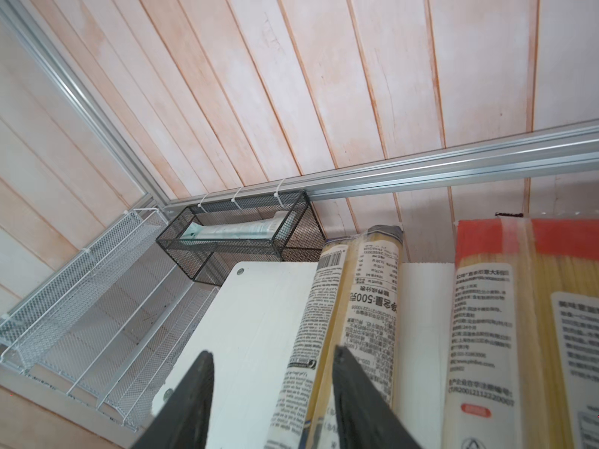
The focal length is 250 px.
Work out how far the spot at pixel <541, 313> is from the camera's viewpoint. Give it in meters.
Its depth is about 0.167 meters.
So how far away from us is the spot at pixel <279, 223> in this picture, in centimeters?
Estimated at 36.6 centimeters.
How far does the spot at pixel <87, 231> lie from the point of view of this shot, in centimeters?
Looks like 51.9 centimeters.
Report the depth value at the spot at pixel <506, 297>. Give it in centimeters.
I'd say 18.0 centimeters.
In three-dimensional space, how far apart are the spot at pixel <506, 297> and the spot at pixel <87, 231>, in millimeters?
Approximately 706 millimeters.
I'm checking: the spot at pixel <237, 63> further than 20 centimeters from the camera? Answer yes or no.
yes
